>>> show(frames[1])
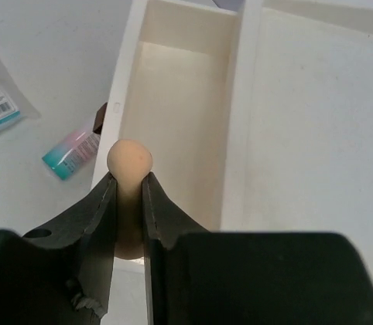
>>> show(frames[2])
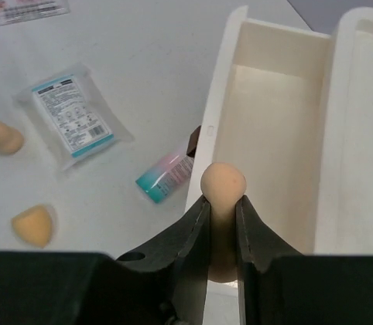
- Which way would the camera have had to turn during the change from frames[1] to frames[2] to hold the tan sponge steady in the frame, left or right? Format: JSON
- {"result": "right"}
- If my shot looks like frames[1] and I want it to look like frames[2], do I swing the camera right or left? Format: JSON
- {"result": "left"}
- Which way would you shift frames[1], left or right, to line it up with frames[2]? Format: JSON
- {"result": "right"}
